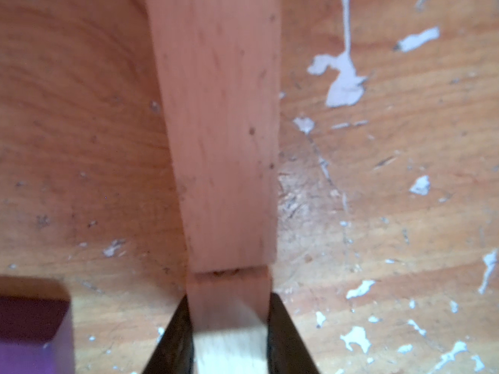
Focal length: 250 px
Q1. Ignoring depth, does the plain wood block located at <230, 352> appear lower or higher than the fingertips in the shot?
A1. lower

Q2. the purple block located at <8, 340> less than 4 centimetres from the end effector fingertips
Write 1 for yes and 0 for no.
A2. 0

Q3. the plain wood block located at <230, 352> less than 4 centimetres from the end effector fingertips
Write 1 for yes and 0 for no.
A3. 1

